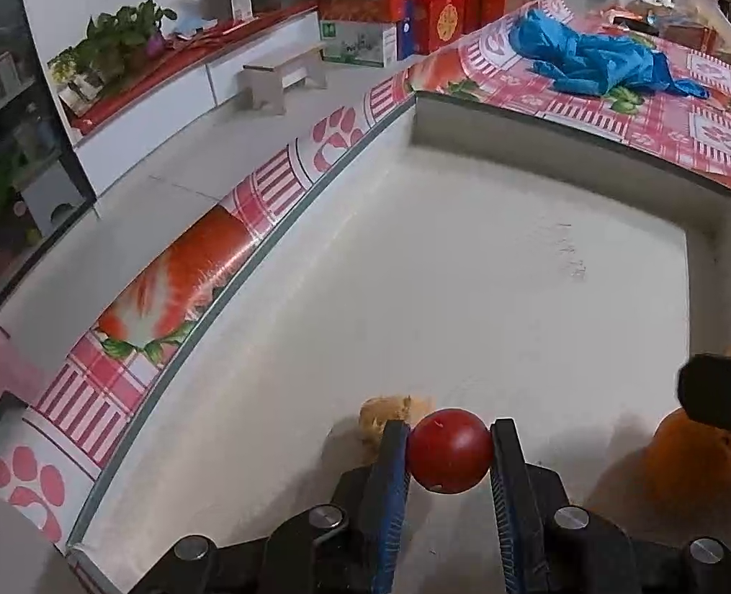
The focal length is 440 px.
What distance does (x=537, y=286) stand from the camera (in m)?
0.194

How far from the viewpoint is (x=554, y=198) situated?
0.233m

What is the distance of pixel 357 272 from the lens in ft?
0.686

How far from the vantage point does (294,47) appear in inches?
64.08

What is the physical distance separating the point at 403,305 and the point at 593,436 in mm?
97

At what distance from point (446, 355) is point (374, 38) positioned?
1.861 m

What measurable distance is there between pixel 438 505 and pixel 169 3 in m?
1.902

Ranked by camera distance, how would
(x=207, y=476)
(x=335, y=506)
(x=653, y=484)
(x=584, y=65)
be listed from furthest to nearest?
(x=584, y=65) → (x=207, y=476) → (x=653, y=484) → (x=335, y=506)

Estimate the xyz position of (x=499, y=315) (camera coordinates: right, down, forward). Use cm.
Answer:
(5.8, 0.8, 18.5)

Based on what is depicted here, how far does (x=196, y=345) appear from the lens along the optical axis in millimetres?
154

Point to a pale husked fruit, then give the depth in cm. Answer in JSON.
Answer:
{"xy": [384, 408], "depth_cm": 13.8}

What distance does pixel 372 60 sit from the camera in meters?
1.750

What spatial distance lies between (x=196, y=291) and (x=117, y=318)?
0.134ft

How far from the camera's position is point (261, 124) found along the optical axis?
149.4cm

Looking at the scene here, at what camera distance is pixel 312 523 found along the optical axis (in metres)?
0.078

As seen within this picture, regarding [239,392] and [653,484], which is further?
[239,392]

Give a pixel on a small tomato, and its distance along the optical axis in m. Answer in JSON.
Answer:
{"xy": [449, 451], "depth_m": 0.104}

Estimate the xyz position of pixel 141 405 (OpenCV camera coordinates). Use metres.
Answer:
(-0.079, 0.036, 0.137)

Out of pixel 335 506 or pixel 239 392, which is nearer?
pixel 335 506
